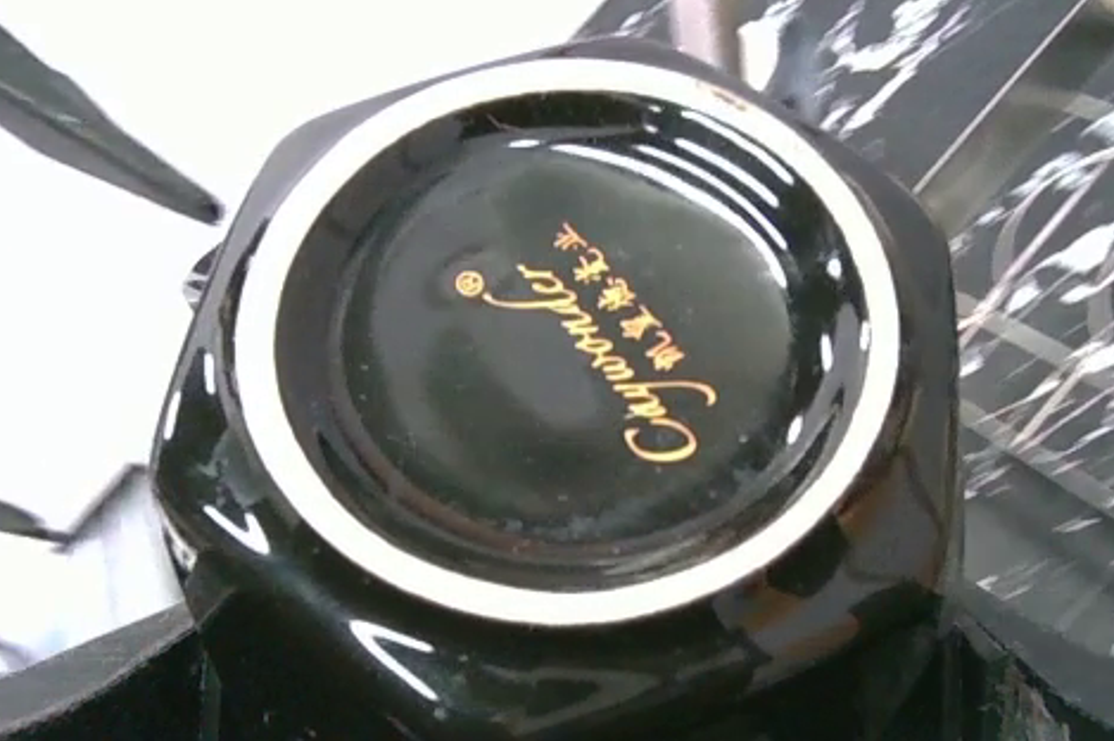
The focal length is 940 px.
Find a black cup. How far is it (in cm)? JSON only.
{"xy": [561, 464], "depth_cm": 8.5}
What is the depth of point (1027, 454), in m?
0.324
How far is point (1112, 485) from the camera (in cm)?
30.3
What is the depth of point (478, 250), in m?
0.091
